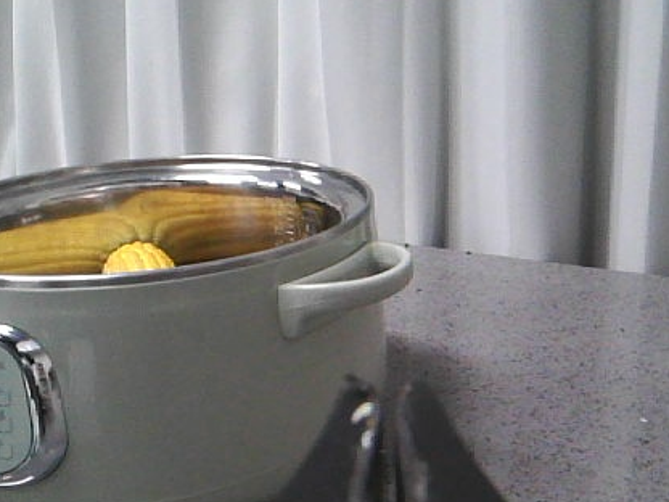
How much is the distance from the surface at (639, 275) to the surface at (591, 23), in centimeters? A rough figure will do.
23 cm.
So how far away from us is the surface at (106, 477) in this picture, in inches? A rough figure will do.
14 in.
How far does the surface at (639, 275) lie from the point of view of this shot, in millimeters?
679 mm.
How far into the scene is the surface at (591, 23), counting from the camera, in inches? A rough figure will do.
27 in.
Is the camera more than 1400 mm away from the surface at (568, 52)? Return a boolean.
False
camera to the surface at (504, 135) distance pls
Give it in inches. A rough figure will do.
29 in.
